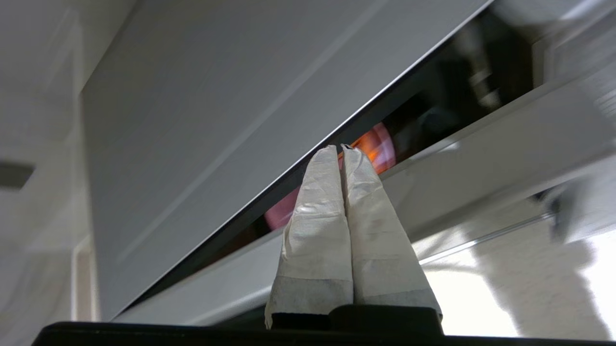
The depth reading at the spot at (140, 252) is 26.9 cm.
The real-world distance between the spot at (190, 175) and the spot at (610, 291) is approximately 40.1 cm.
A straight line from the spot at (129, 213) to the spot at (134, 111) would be 11.4 cm long.
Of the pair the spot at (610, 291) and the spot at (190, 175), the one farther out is the spot at (610, 291).
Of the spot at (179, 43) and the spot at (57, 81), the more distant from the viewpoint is the spot at (57, 81).
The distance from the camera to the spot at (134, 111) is 33.3 cm.
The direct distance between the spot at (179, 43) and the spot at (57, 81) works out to 34.8 cm.
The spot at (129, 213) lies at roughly 29.6 cm from the camera.
